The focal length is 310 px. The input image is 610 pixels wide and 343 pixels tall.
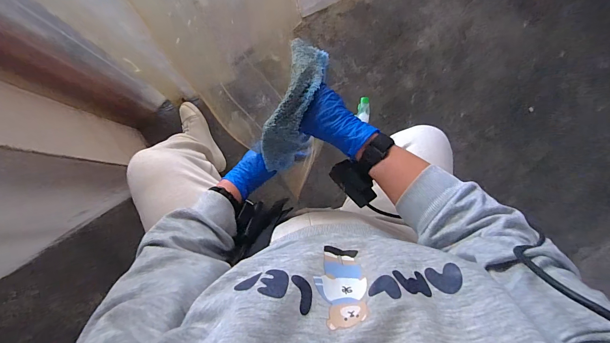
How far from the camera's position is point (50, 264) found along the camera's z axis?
960mm

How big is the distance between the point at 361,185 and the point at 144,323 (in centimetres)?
28.7

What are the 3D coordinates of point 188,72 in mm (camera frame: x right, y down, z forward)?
(-288, -245, 761)

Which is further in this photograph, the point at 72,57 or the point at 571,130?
the point at 571,130

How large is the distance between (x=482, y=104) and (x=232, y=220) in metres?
0.97

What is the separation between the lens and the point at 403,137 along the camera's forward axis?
606 mm

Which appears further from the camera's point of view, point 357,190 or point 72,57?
point 72,57

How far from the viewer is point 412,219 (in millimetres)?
376

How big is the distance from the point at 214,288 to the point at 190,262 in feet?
0.29

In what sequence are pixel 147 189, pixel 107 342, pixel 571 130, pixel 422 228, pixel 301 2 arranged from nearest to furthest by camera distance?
pixel 107 342 → pixel 422 228 → pixel 147 189 → pixel 301 2 → pixel 571 130

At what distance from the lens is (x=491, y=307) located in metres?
0.20

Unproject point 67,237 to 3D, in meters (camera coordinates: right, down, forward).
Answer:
(-0.731, 0.202, 0.948)

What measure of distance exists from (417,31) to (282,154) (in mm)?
847

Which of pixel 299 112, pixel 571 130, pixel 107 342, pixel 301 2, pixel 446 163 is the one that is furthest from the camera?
pixel 571 130

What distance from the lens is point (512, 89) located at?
104.5 cm

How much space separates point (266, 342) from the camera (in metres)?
0.20

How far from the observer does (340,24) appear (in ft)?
3.39

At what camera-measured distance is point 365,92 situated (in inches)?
40.83

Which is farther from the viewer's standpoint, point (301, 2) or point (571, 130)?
point (571, 130)

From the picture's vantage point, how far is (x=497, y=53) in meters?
1.06

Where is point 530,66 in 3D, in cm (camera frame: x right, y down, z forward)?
(77.7, -36.2, 106.2)

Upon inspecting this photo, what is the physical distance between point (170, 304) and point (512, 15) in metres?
1.31

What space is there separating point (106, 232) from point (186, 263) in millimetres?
920
